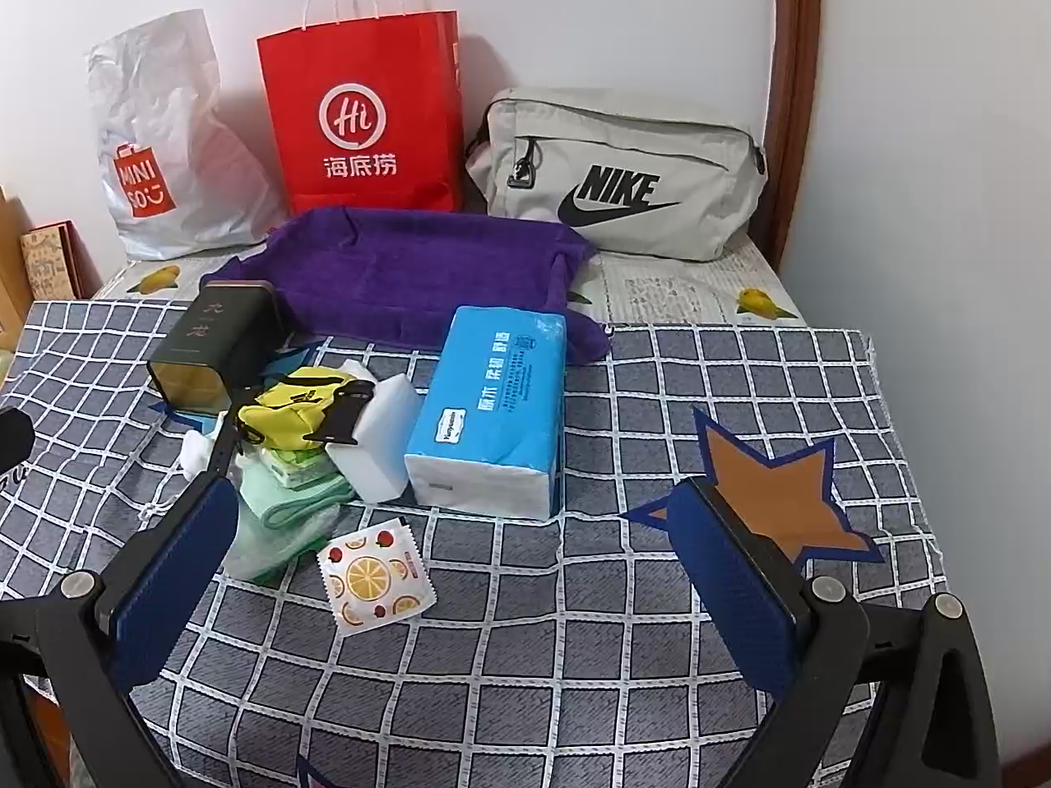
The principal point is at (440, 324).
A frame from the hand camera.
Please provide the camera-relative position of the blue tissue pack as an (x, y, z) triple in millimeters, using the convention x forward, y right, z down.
(298, 20, 64)
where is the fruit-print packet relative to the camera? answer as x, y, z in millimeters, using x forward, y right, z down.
(279, -46, 150)
